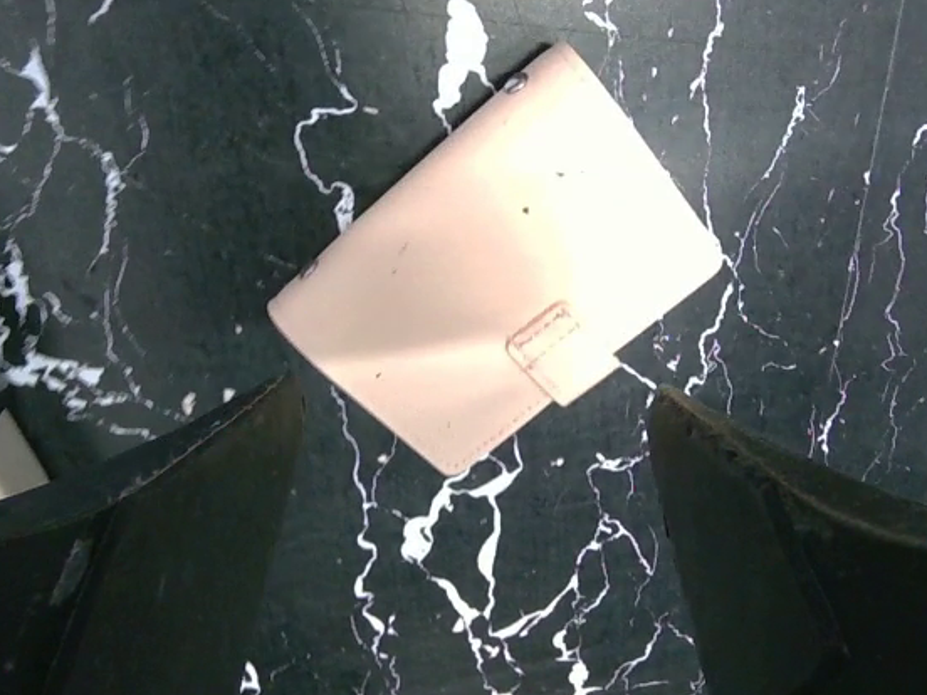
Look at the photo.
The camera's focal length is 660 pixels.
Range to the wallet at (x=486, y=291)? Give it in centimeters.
17.7
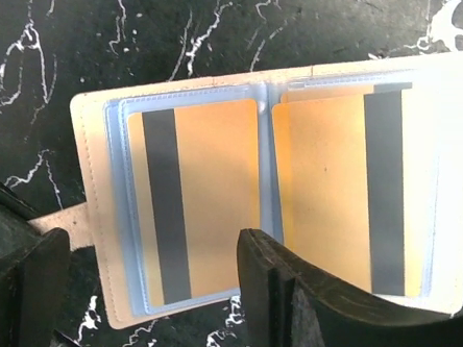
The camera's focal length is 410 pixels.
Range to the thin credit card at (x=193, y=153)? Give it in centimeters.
15.6
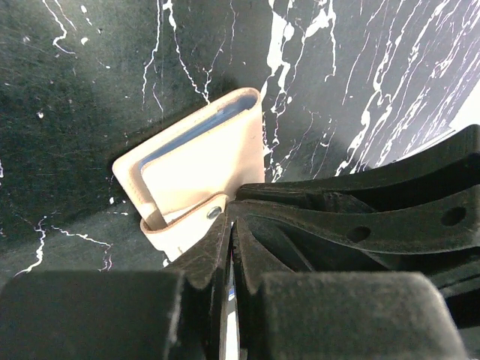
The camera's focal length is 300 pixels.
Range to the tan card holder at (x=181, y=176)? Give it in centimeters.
13.8
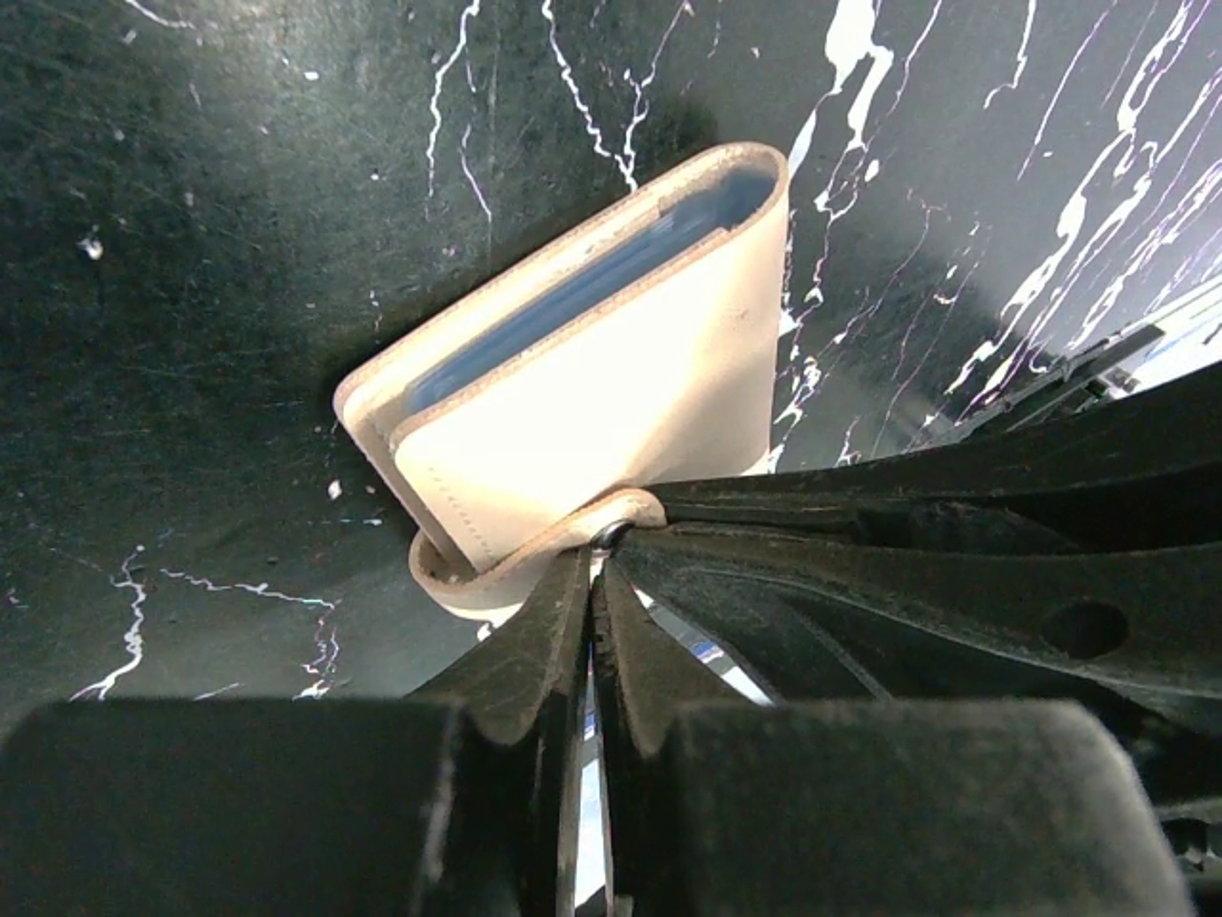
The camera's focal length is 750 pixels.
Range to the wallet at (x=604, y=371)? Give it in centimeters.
11.2
